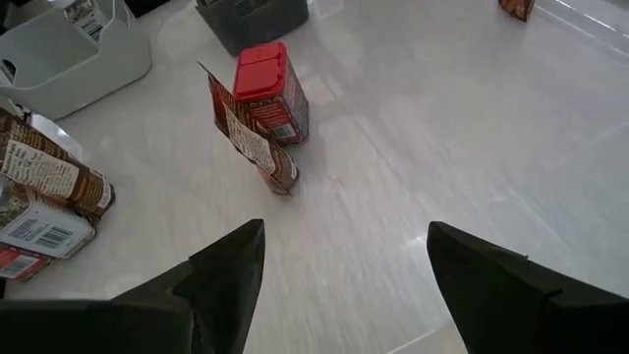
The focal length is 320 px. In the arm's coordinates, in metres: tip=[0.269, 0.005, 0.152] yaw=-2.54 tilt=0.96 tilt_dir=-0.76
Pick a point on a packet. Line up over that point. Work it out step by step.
Packet: pixel (251, 138)
Spot straight below the gripper: (392, 313)
Offset right in the picture ≈ -0.092 m
Offset up in the picture ≈ 0.126 m
Picture right, in the arm's axes = (cos(yaw), sin(yaw)) = (cos(-2.54), sin(-2.54)) = (-0.824, -0.566)
Picture up, in the arm's axes = (-sin(yaw), cos(yaw)) = (0.566, -0.824)
Move = offset right * picture right + offset up * picture up = -0.092 * (-0.824, -0.566) + 0.126 * (0.566, -0.824) = (0.147, -0.052) m
New position = tip + move = (0.269, 0.005) + (0.147, -0.052) = (0.416, -0.047) m
Distance to move = sqrt(0.147^2 + (-0.052)^2) = 0.156 m
Lined up before moving (within 0.02 m)? 0.156 >= 0.02, so no
